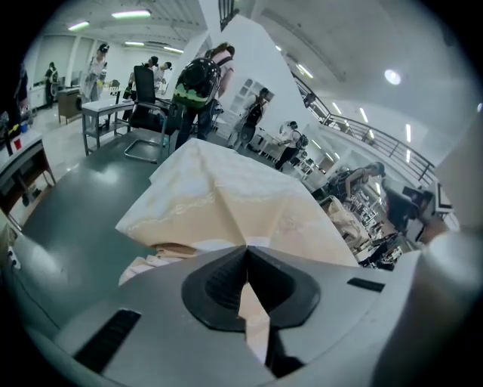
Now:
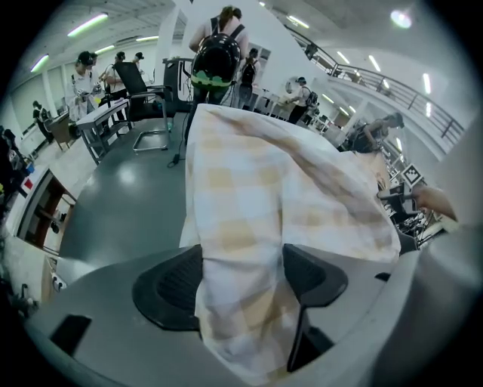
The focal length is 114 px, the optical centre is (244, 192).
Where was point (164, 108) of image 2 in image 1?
[164, 124]
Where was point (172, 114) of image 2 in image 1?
[170, 132]
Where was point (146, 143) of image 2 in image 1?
[138, 151]
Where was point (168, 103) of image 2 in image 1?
[170, 119]
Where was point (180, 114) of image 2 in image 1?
[177, 132]
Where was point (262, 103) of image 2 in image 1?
[256, 140]
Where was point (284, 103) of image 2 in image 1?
[276, 144]
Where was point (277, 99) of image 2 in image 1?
[270, 139]
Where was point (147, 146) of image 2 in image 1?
[138, 154]
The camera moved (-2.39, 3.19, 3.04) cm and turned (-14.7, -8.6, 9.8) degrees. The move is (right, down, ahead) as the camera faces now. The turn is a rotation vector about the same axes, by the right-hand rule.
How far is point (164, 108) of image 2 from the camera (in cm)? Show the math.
In image 1: (164, 124)
Lens distortion: too large to triangulate
Estimated depth ~ 78.4 cm
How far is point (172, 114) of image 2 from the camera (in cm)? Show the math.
In image 1: (170, 132)
Lens distortion: too large to triangulate
Estimated depth ~ 90.8 cm
